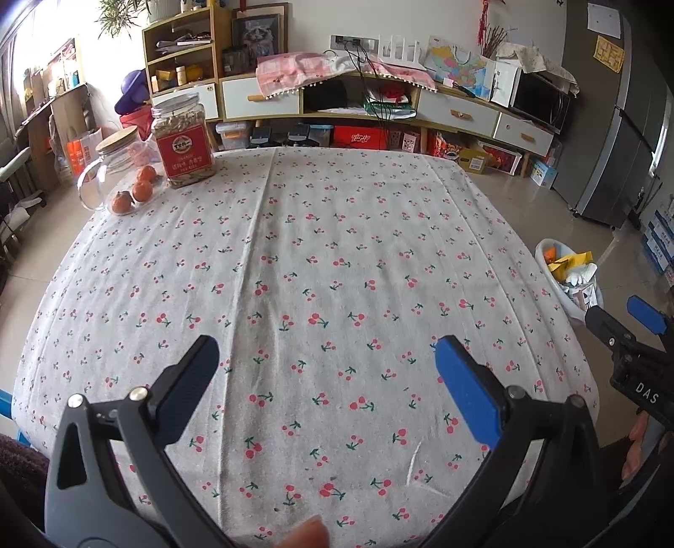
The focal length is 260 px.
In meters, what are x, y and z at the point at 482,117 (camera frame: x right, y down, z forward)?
(0.814, -0.765, 1.004)

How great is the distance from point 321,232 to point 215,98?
3.600 feet

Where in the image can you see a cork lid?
(118, 141)

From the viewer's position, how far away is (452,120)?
1044 millimetres

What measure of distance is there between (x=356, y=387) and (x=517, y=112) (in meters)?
1.579

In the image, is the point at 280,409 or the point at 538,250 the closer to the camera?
the point at 280,409

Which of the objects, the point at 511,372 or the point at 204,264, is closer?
the point at 511,372

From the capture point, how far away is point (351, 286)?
262 millimetres

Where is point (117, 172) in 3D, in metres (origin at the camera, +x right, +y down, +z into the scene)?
(-0.341, -0.151, 0.301)

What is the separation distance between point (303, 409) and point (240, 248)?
0.189 metres

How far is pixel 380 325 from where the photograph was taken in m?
0.233

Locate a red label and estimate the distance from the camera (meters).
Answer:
(183, 143), 0.333 meters

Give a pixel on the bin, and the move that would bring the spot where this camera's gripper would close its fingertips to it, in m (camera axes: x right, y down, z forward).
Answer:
[543,253], offset (0.370, -0.055, 0.195)

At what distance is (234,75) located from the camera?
92.7 centimetres

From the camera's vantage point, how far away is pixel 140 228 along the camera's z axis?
311 mm

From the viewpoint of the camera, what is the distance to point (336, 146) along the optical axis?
4.041ft

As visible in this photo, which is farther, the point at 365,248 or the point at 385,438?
the point at 365,248

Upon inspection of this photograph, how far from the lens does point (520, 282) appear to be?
0.269m

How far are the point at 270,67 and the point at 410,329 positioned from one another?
3.975ft

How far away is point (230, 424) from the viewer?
162mm
